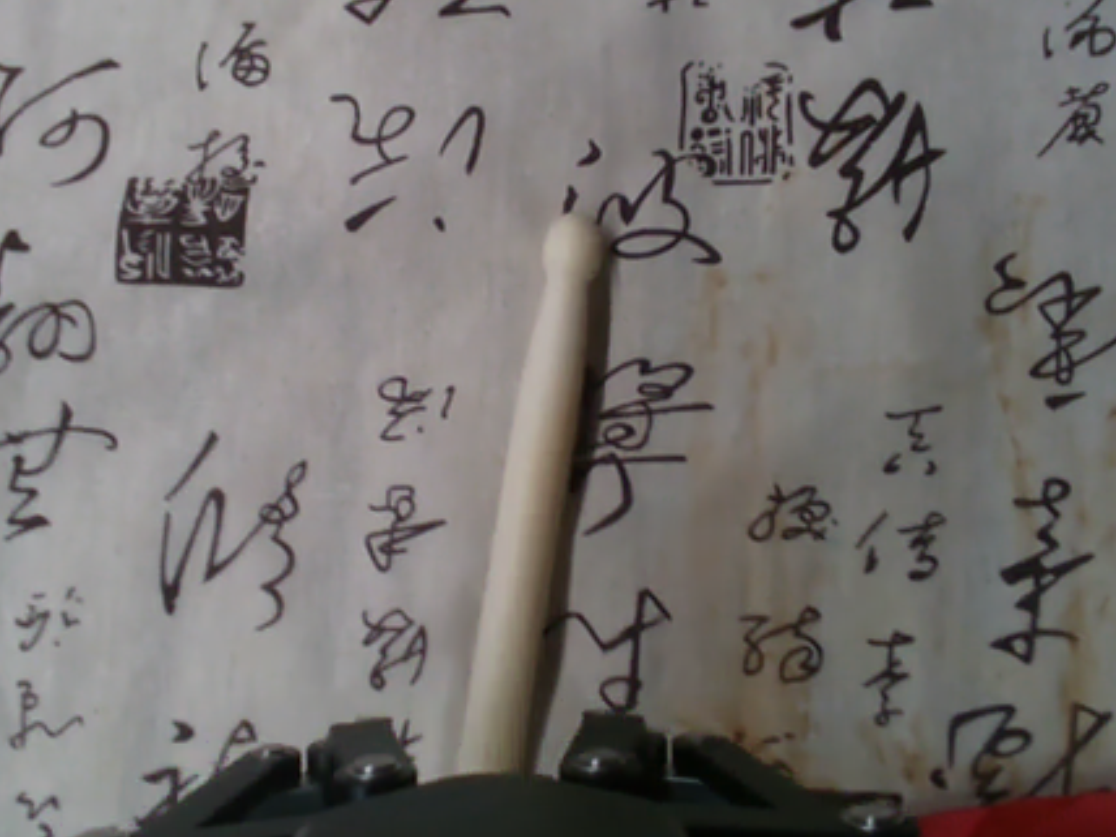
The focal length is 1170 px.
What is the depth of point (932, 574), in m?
0.283
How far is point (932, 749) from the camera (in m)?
0.280
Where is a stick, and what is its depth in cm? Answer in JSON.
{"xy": [535, 473], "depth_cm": 28.4}
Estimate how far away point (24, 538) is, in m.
0.288
